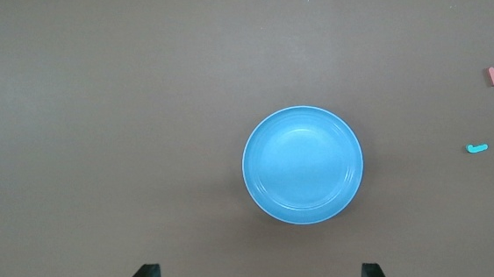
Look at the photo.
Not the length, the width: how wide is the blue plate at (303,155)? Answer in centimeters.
19.7 centimeters
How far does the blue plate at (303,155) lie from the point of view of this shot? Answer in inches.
22.5 inches
